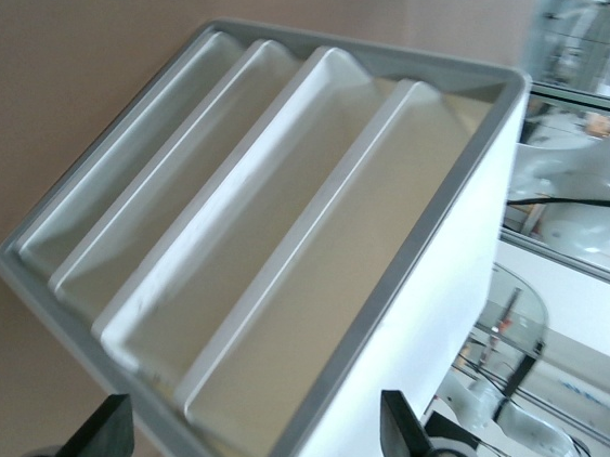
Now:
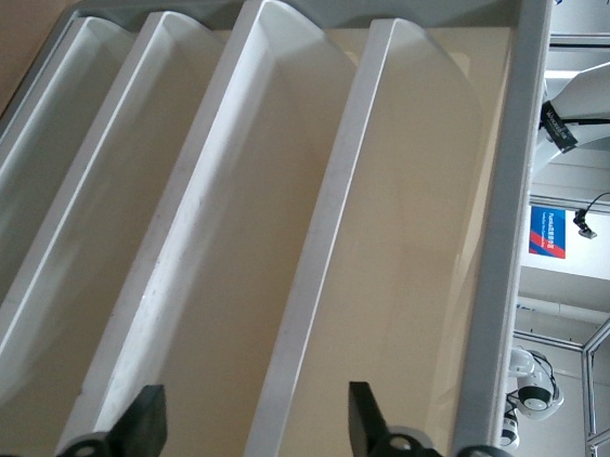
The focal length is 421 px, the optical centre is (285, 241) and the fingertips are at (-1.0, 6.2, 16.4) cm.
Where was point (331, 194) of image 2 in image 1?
[326, 192]
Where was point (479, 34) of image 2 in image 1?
[480, 105]
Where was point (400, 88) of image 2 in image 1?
[415, 131]
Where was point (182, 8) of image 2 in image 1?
[281, 39]
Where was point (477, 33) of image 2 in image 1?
[479, 104]
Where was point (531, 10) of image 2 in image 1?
[505, 97]
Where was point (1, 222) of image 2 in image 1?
[122, 159]
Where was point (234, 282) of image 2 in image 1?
[257, 239]
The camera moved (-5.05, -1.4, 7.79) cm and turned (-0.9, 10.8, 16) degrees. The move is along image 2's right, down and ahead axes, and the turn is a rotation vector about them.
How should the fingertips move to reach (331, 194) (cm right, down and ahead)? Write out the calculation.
Match in image 1: (326, 192)
Lens distortion: small
With the camera's turn undone = (326, 192) rotated by (0.9, -10.8, -16) degrees = (231, 187)
Shift in x = 231 - 331 = -100 px
Pixels from centre = 231 - 285 = -54 px
Depth = (focal length * move right - pixels from centre * move ahead) / shift = (421 * (-5.05) - (-54) * 7.79) / (-100) = (-2126.05 - (-420.66)) / (-100) = -1705.39 / (-100) = 17.1 cm
Right of the camera = (x - centre x) * depth / focal length = (331 - 285) * 17.1 / 421 = 1.9 cm
Down from the camera = (y - centre y) * depth / focal length = (194 - 241) * 17.1 / 421 = -1.9 cm
From the fingertips = (right, down, depth) - fingertips = (1.9, -1.9, 17.1) - (-1.0, 6.2, 16.4) = (2.9, -8.1, 0.7) cm
Would the fingertips close on that exact spot? no
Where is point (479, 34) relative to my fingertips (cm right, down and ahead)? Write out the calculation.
Match in image 1: (480, 105)
Lens distortion: small
With the camera's turn undone = (480, 105) rotated by (0.9, -10.8, -16) degrees = (350, 70)
Shift in x = 350 - 479 = -129 px
Pixels from centre = 350 - 285 = 65 px
Depth = (focal length * move right - pixels from centre * move ahead) / shift = (421 * (-5.05) - 65 * 7.79) / (-129) = (-2126.05 - 506.35) / (-129) = -2632.4 / (-129) = 20.4 cm
Right of the camera: about 9.6 cm
Down from the camera: about -10.2 cm
From the fingertips = (right, down, depth) - fingertips = (9.6, -10.2, 20.4) - (-1.0, 6.2, 16.4) = (10.6, -16.4, 4.0) cm
Would the fingertips close on that exact spot? no
